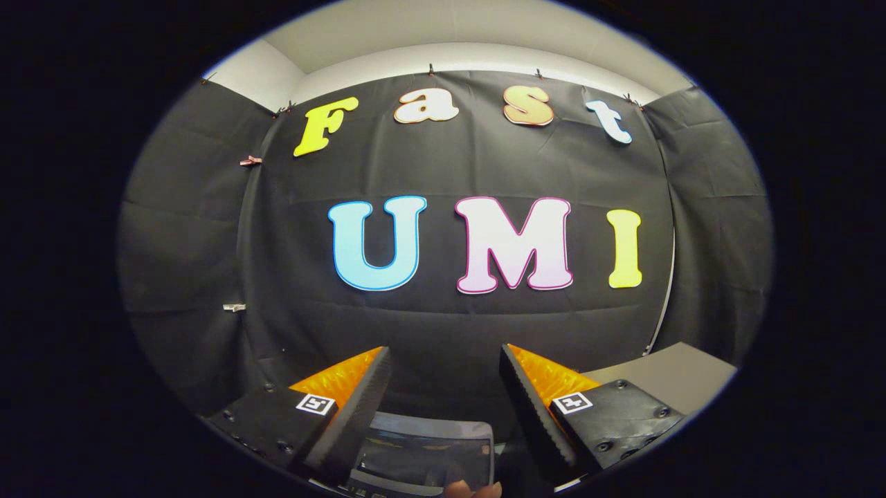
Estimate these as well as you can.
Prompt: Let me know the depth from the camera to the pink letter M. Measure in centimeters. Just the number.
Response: 66.5

